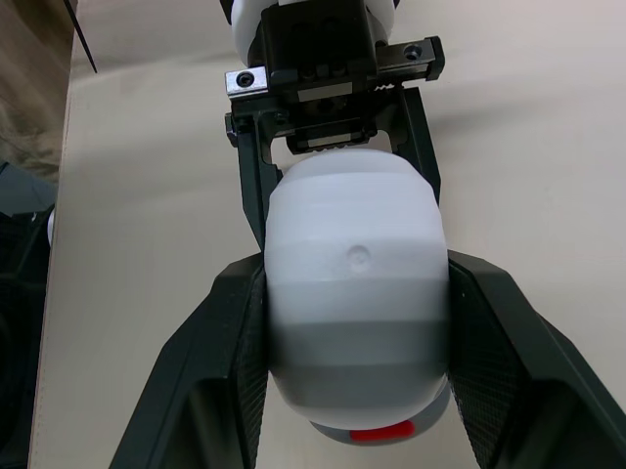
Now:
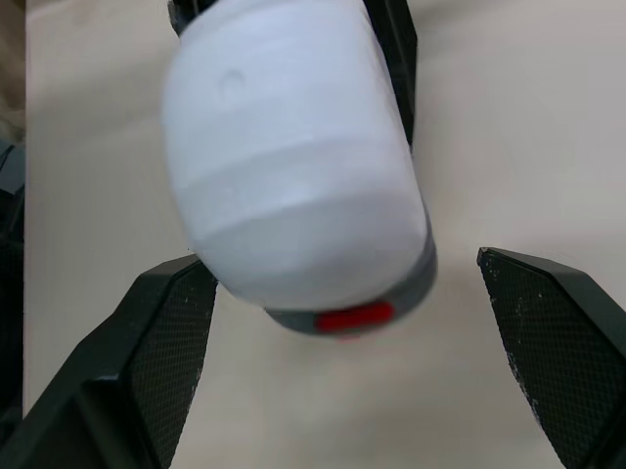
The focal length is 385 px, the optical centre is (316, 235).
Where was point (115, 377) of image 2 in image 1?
on the gripper
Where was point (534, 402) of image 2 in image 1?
on the gripper
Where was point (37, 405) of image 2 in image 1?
on the gripper
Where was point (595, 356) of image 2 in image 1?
on the gripper
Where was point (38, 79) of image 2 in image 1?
[75, 141]
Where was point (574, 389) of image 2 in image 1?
on the gripper
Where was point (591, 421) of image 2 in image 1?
on the gripper
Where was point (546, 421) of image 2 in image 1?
on the gripper
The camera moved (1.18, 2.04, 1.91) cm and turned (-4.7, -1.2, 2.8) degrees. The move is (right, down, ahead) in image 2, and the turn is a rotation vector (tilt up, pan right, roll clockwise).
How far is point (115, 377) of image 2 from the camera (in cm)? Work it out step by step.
Same point in image 1: it moves with the camera, so can't triangulate
Estimated depth ≈ 5.5 cm
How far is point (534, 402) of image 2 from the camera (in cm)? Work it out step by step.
Same point in image 1: it moves with the camera, so can't triangulate
Estimated depth ≈ 7.7 cm
